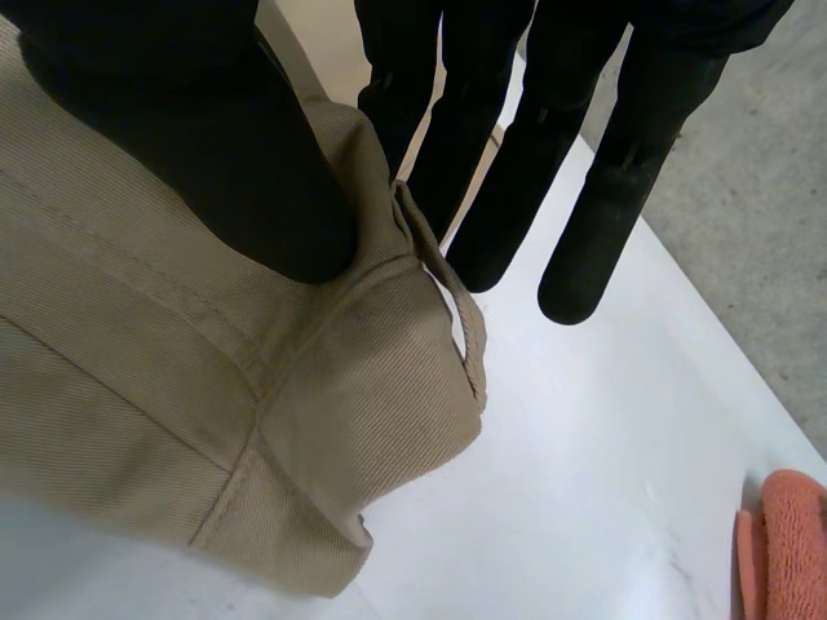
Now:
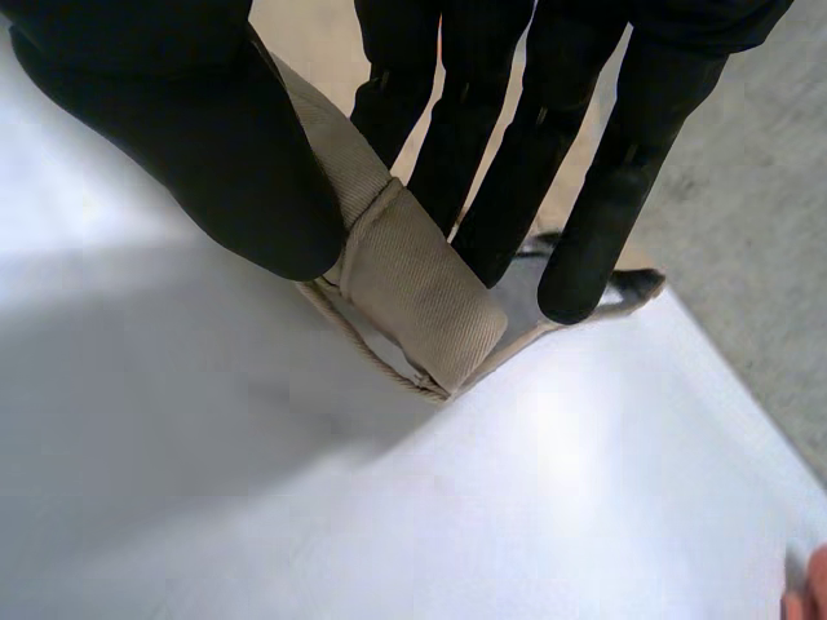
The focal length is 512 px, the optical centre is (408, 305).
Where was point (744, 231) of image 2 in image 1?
[730, 181]
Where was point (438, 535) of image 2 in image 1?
[450, 484]
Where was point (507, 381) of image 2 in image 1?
[503, 350]
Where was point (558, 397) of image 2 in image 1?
[548, 359]
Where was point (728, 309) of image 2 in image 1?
[712, 255]
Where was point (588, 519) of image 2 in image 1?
[572, 462]
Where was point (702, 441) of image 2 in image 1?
[678, 384]
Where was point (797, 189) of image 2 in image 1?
[781, 139]
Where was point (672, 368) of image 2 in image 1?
[654, 318]
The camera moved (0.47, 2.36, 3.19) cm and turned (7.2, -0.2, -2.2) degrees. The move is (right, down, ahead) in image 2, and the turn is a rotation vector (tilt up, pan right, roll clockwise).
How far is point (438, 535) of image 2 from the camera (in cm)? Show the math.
Match in image 1: (450, 484)
Lens distortion: small
Without the rotation = (450, 484) rotated by (-7.2, 0.2, 2.2) degrees = (446, 562)
Disparity in y = 562 − 535 = 27 px
Pixels from centre = 562 − 305 = 257 px
Depth = (focal length × move down − pixels from centre × move ahead) ÷ disparity = (512 × 2.36 − 257 × 3.19) ÷ 27 = (1208.32 − 819.83) ÷ 27 = 388.49 ÷ 27 = 14.4 cm
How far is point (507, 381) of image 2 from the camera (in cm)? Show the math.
Match in image 1: (503, 350)
Lens distortion: small
Without the rotation = (503, 350) rotated by (-7.2, 0.2, 2.2) degrees = (504, 420)
Disparity in y = 420 − 381 = 39 px
Pixels from centre = 420 − 305 = 115 px
Depth = (focal length × move down − pixels from centre × move ahead) ÷ disparity = (512 × 2.36 − 115 × 3.19) ÷ 39 = (1208.32 − 366.85) ÷ 39 = 841.47 ÷ 39 = 21.6 cm
